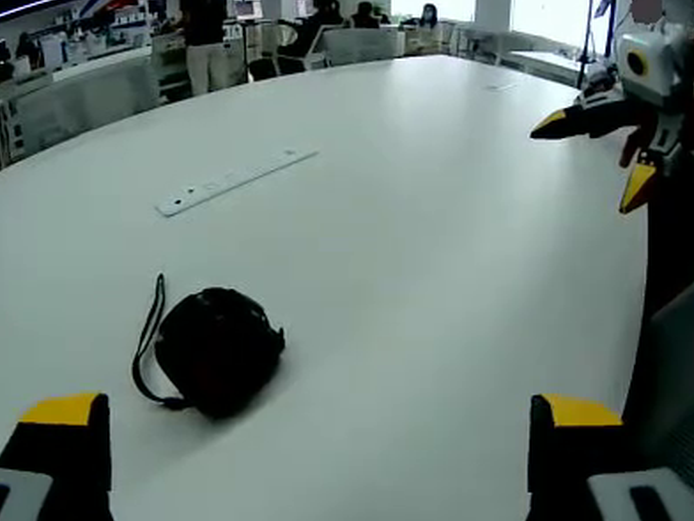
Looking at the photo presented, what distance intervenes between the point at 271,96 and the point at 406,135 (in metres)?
0.465

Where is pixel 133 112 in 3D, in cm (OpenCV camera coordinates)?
(-62.0, -41.9, 89.2)

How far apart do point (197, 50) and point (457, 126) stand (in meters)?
2.529

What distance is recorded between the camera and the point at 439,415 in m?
0.271

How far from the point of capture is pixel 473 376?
0.977ft

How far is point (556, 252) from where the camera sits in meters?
0.433

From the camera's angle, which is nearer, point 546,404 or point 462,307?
point 546,404

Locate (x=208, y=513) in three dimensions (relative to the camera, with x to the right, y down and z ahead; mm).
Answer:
(-92, 176, 201)

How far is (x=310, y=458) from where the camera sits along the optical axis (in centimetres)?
24.2

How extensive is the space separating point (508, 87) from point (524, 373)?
1.320 meters

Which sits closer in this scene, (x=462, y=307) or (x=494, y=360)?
(x=494, y=360)

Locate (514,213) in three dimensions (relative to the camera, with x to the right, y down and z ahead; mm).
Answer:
(246, -65, 506)

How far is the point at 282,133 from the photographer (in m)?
0.726

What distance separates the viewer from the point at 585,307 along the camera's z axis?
35.6 centimetres

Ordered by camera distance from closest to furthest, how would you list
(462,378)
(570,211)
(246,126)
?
(462,378), (570,211), (246,126)

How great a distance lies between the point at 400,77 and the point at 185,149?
90.8cm

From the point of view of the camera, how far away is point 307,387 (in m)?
0.291

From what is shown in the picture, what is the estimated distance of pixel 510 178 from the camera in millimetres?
598

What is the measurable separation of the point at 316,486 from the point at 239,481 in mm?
53

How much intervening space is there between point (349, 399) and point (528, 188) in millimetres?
476

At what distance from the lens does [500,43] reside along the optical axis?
427.8 centimetres

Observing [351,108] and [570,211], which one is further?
[351,108]

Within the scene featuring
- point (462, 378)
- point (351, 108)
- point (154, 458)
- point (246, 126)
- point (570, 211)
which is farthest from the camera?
point (351, 108)
